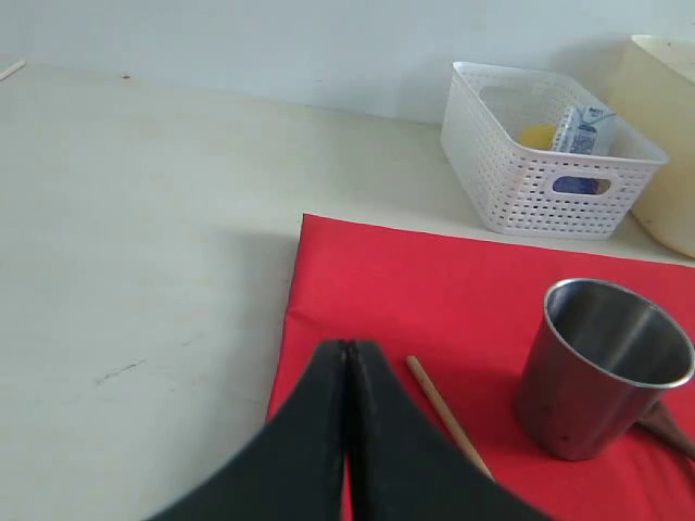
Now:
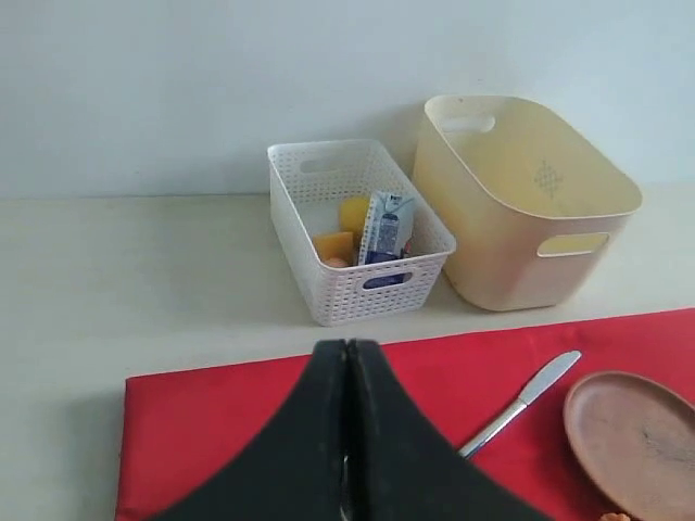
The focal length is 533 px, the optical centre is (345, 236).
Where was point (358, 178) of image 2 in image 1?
[539, 117]
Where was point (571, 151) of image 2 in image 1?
out of view
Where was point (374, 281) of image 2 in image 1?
[565, 182]
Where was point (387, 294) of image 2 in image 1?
[574, 206]
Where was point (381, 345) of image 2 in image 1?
[565, 252]
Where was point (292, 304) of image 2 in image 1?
[462, 209]
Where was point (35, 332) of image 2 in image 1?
[217, 180]
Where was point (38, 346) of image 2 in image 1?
[219, 190]
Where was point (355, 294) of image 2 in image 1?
[541, 195]
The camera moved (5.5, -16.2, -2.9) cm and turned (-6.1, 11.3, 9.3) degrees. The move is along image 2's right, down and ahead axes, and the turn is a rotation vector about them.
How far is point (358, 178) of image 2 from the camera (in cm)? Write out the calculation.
In image 1: (539, 117)
Lens distortion: small
With the camera's turn undone = (539, 117) rotated by (6.1, -11.3, -9.3) degrees = (406, 42)
Shift in y = 42 - 178 = -136 px
Pixels from centre = 42 - 236 = -194 px
Depth = (focal length × move down - pixels from centre × move ahead) / shift = (533 × (-16.2) - (-194) × (-2.9)) / (-136) = (-8634.6 - 562.6) / (-136) = -9197.2 / (-136) = 67.6 cm
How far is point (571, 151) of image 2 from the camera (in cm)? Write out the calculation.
In image 1: out of view, so can't triangulate
Estimated depth ≈ 63.3 cm
